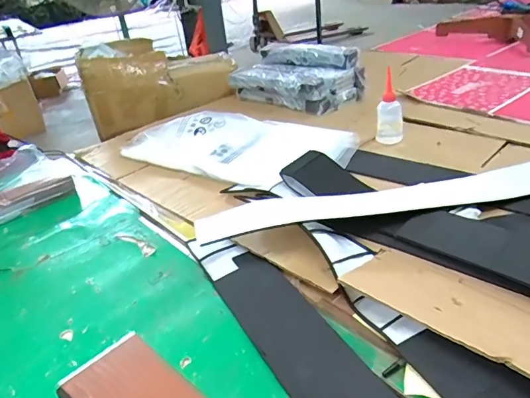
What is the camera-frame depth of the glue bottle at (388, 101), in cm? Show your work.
Edges: (390, 66), (386, 144)
Physical size across the view ≈ 18.2 cm
Size in pixels = √((390 - 386)² + (144 - 66)²) = 78 px
Focal length ≈ 440 px
Depth = focal length × physical size / size in pixels = 440 × 18.2 / 78 = 102.7 cm
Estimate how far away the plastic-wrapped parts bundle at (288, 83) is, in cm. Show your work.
Edges: (229, 75), (364, 81)
Physical size across the view ≈ 41.8 cm
Size in pixels = √((364 - 229)² + (81 - 75)²) = 135 px
Depth = focal length × physical size / size in pixels = 440 × 41.8 / 135 = 136.2 cm
